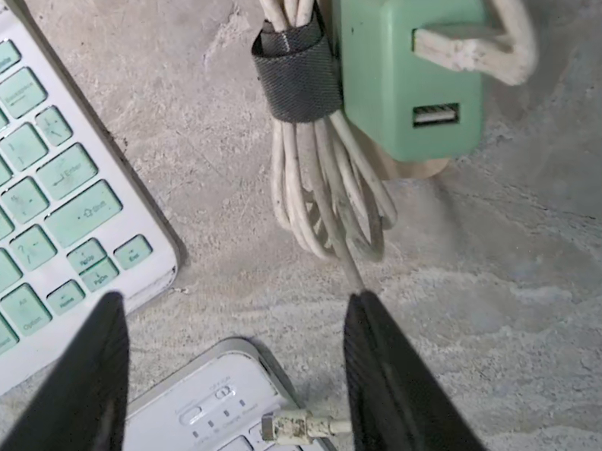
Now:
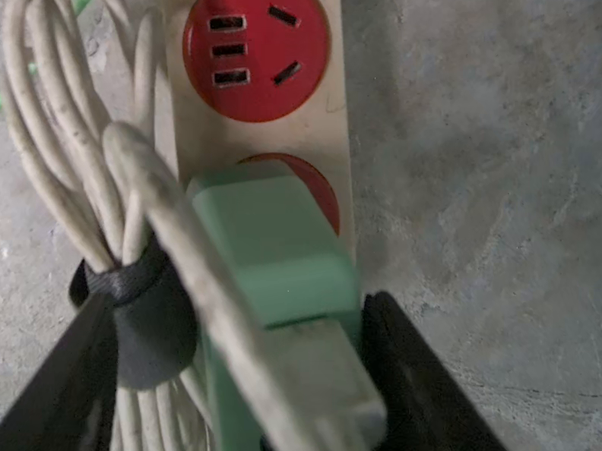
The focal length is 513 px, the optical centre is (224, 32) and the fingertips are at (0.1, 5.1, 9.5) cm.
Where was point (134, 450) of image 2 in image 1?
[294, 170]
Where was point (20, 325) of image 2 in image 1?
[177, 128]
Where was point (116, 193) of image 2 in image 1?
out of view
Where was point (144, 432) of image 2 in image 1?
[302, 156]
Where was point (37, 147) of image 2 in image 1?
out of view
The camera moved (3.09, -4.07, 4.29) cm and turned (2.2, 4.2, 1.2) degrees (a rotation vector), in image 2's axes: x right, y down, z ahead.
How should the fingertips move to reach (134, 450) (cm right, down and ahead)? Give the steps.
Same point in image 1: (294, 170)
Lens distortion: small
Without the rotation = (294, 170) rotated by (-2.2, -4.2, -1.2) degrees = (260, 189)
Parallax in y = 189 − 450 = -261 px
Pixels from centre = 189 − 32 = 157 px
Depth = (focal length × move down − pixels from centre × move ahead) / parallax = (513 × (-4.07) − 157 × 4.29) / (-261) = (-2087.91 − 673.53) / (-261) = -2761.44 / (-261) = 10.6 cm
Right of the camera ≈ -1.9 cm
Down from the camera ≈ 8.1 cm
From the fingertips = (right, down, depth) − fingertips = (-1.9, 8.1, 10.6) − (0.1, 5.1, 9.5) = (-2.0, 3.0, 1.1) cm
Would closing now pinch that exact spot? no
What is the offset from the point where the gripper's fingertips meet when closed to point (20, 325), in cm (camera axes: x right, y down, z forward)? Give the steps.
Same point in image 1: (177, 128)
Lens distortion: small
Without the rotation = (177, 128) rotated by (-2.2, -4.2, -1.2) degrees = (140, 151)
Parallax in y = 151 − 325 = -174 px
Pixels from centre = 151 − 32 = 119 px
Depth = (focal length × move down − pixels from centre × move ahead) / parallax = (513 × (-4.07) − 119 × 4.29) / (-174) = (-2087.91 − 510.51) / (-174) = -2598.42 / (-174) = 14.9 cm
Right of the camera ≈ -6.0 cm
Down from the camera ≈ 8.0 cm
From the fingertips = (right, down, depth) − fingertips = (-6.0, 8.0, 14.9) − (0.1, 5.1, 9.5) = (-6.1, 2.9, 5.4) cm
Would closing now pinch that exact spot? no
